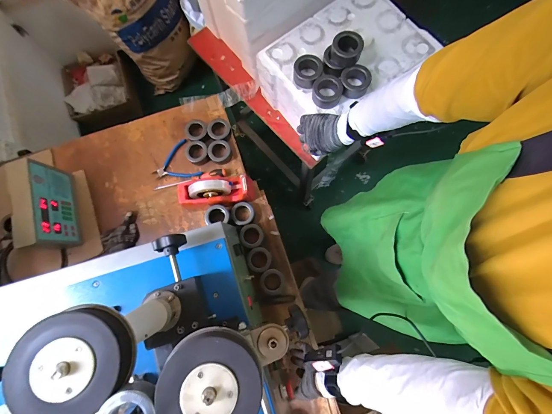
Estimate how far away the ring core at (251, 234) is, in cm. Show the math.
Edge pixels: (251, 223), (251, 248)
Actual size across the line of sight ≈ 7.5 cm
Size in pixels = 248 - 223 = 25 px
Focal length ≈ 270 px
Distance from the camera = focal length × actual size / size in pixels = 270 × 7.5 / 25 = 81.0 cm
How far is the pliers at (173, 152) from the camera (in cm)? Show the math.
Edge pixels: (153, 172), (203, 172)
Actual size across the line of sight ≈ 15.7 cm
Size in pixels = 203 - 153 = 50 px
Distance from the camera = focal length × actual size / size in pixels = 270 × 15.7 / 50 = 84.8 cm
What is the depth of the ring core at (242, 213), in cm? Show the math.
Edge pixels: (230, 213), (255, 213)
Actual size across the line of sight ≈ 7.3 cm
Size in pixels = 255 - 230 = 25 px
Distance from the camera = focal length × actual size / size in pixels = 270 × 7.3 / 25 = 78.8 cm
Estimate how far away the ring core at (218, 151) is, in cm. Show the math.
Edge pixels: (207, 151), (232, 151)
Actual size across the line of sight ≈ 7.7 cm
Size in pixels = 232 - 207 = 25 px
Distance from the camera = focal length × actual size / size in pixels = 270 × 7.7 / 25 = 83.2 cm
